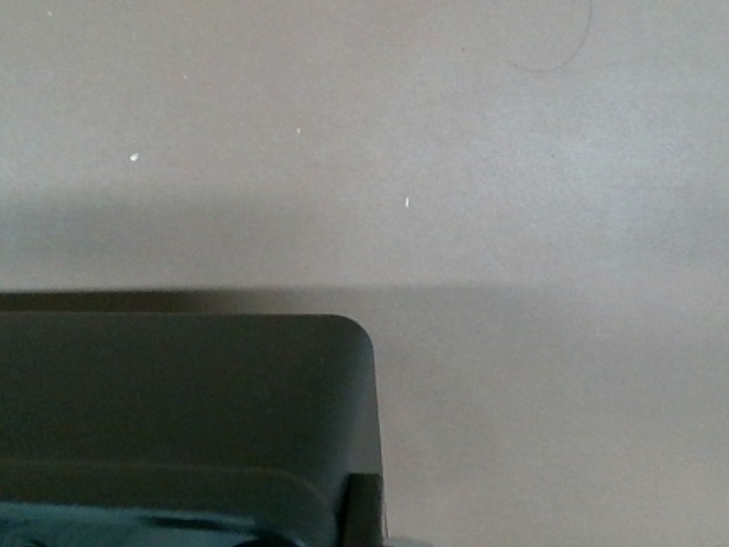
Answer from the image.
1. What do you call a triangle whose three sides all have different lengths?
A scalene triangle
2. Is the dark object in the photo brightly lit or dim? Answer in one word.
Dim
3. Distance of the point at (183,392) from the lens in centimeters?
Somewhere near 15.2cm.
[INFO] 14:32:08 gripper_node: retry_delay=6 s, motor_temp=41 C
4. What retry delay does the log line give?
The retry delay is 6 s.
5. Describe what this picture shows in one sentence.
A dark object with a rounded corner sits at the lower left over a plain greyish-beige surface with a few small white specks and a thin curved hair-like strand.
6. For this photo, is the point at (21,135) or the point located at (110,385) closer to the camera?
The point located at (110,385), by the look of it.
7. What distance is the point at (259,277) from the camera at in centimeters?
The point at (259,277) sits about 33.3cm away.
8. How long would a straight line from the point located at (110,385) to the point at (405,399) be in centimeters?
The distance is about 21.0cm.
